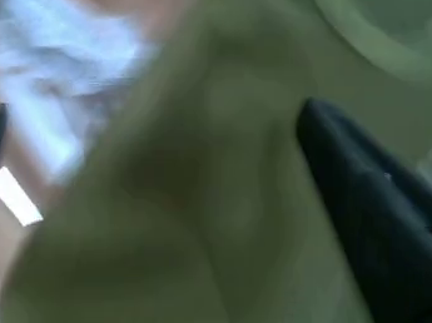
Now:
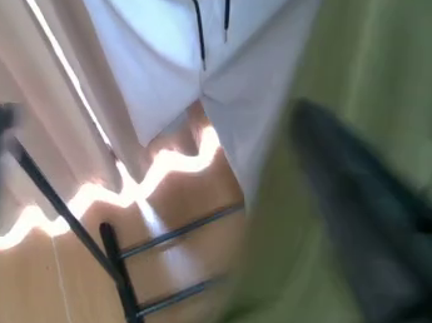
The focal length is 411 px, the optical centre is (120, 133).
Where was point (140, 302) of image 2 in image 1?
out of view
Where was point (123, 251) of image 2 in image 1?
out of view
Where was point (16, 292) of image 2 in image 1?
out of view
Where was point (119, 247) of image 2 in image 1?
out of view
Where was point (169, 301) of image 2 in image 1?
out of view
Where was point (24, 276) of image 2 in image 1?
out of view
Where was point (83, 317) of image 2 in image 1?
out of view
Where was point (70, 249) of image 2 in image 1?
out of view
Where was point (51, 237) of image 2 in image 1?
out of view
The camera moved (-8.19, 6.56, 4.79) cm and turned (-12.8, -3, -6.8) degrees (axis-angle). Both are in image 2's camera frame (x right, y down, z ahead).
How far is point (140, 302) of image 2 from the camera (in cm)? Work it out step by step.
In image 1: out of view, so can't triangulate
Depth by eye: about 111.0 cm
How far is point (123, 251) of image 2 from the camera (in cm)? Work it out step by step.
In image 1: out of view, so can't triangulate
Depth by eye: about 121.0 cm
